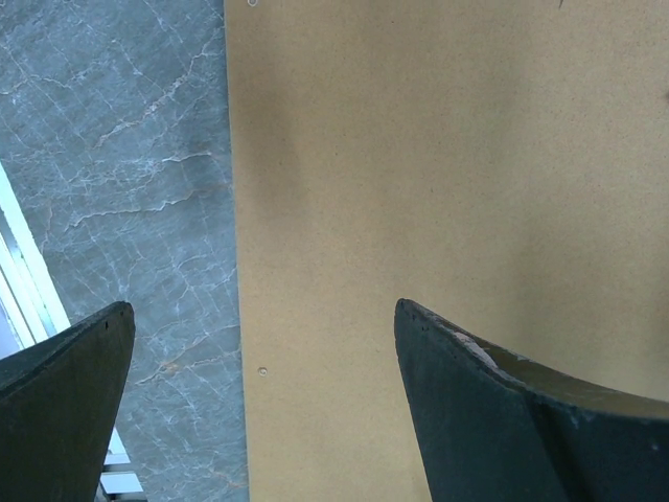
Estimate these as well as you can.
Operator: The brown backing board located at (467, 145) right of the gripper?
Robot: Yes
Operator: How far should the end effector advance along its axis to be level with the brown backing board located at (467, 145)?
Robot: 8.4cm or so.
